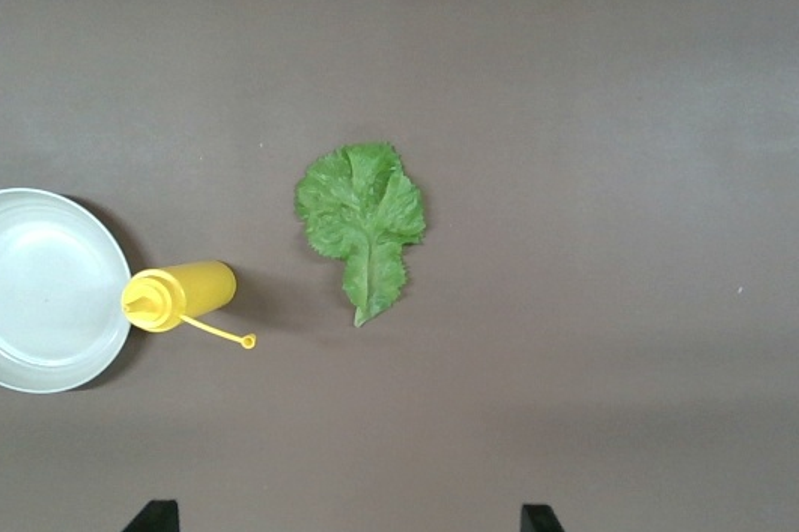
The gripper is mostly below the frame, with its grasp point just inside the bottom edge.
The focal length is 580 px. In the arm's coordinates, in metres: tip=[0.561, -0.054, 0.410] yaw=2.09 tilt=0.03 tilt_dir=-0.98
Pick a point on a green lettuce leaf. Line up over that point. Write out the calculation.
Green lettuce leaf: pixel (357, 202)
Going straight down, the gripper lands at: (392, 316)
Gap right in the image: about -0.032 m
Gap up in the image: about 0.112 m
Image right, in the arm's axes = (cos(yaw), sin(yaw)) = (cos(2.09), sin(2.09)) = (-0.496, 0.868)
Image up, in the arm's axes = (-sin(yaw), cos(yaw)) = (-0.868, -0.496)
Move = gap right * image right + gap up * image up = -0.032 * (-0.496, 0.868) + 0.112 * (-0.868, -0.496) = (-0.081, -0.083) m
Goal = tip + move = (0.561, -0.054) + (-0.081, -0.083) = (0.480, -0.137) m
Length of the move = sqrt((-0.081)^2 + (-0.083)^2) = 0.116 m
Already lined up (within 0.02 m)? 0.116 >= 0.02, so no
